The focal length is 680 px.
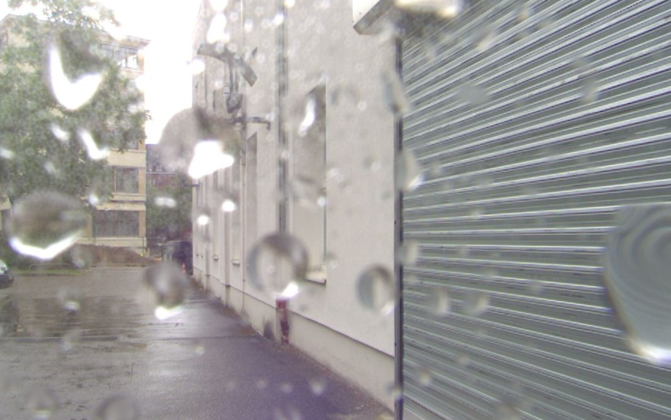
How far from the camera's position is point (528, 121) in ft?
13.4

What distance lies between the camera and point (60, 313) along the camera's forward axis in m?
14.6

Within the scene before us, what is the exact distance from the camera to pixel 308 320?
9138 millimetres

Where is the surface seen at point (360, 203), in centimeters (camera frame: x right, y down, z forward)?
(23, -6, 693)

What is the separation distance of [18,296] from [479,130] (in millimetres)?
16872

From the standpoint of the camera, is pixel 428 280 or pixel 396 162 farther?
pixel 396 162

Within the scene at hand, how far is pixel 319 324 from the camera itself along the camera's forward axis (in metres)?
8.46

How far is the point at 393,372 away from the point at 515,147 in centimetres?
260

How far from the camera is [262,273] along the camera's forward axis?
11.4m

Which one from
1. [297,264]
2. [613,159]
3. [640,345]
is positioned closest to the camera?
[640,345]

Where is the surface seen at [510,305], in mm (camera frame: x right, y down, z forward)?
(1018, 550, 4271)

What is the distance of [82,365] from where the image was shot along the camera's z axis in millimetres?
8149

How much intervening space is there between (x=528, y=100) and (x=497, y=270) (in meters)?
1.01

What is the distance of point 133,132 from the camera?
38.3 metres

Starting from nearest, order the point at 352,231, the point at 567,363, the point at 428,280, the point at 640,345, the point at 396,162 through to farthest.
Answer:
the point at 640,345, the point at 567,363, the point at 428,280, the point at 396,162, the point at 352,231

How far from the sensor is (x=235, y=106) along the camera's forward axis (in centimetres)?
1043

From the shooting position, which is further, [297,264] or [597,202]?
[297,264]

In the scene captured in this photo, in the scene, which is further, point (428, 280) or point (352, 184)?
point (352, 184)

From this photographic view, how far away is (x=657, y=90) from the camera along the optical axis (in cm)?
320

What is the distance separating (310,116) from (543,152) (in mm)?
6099

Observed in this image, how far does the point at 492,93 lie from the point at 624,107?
1.20m

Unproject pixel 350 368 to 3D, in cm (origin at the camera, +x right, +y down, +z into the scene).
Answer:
(14, 161, 728)

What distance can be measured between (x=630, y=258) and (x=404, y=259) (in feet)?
8.74
